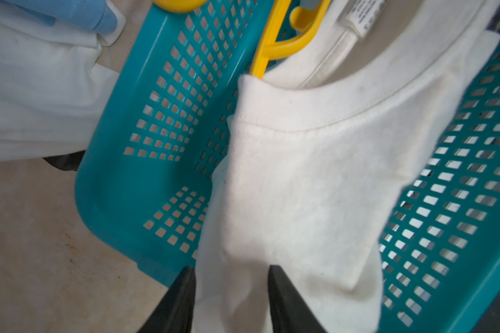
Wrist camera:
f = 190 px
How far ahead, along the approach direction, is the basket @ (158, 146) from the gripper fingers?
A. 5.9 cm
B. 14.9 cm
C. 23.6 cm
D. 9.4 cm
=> D
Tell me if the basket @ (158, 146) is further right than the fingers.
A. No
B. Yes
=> A
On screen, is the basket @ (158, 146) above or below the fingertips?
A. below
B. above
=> B
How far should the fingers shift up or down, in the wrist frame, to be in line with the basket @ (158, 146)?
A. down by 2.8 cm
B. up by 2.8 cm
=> B
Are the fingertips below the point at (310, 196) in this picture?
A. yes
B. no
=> A
